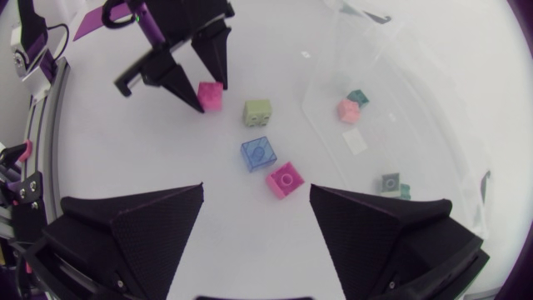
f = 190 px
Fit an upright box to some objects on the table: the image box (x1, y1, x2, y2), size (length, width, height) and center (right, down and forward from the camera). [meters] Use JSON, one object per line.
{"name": "light green block", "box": [243, 99, 272, 127], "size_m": [0.032, 0.023, 0.032], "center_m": [-0.013, -0.044, 0.243]}

